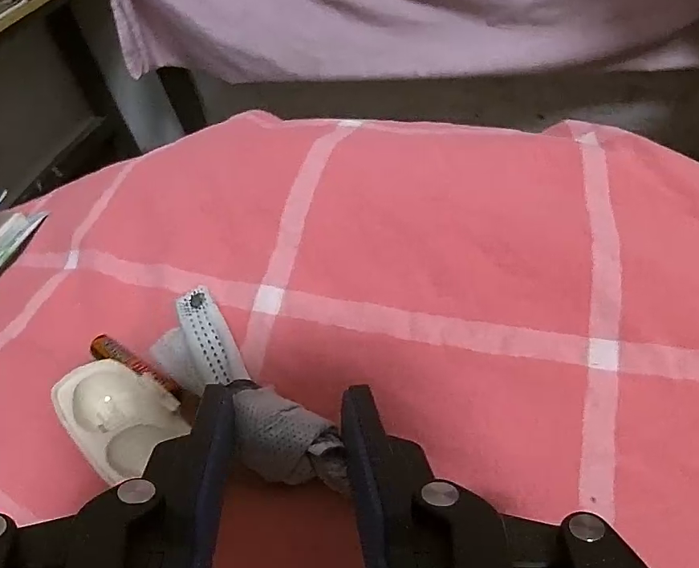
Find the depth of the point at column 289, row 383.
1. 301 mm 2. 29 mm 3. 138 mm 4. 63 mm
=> 3
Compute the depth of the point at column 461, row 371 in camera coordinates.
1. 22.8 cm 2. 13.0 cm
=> 2
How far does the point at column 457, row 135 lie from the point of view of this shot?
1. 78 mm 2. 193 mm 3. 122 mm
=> 2
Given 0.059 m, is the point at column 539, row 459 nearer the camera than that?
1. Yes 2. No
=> 2
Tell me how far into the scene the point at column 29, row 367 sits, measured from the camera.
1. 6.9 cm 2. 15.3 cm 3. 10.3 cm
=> 2
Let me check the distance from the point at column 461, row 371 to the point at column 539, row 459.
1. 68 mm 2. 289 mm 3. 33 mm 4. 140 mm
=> 3
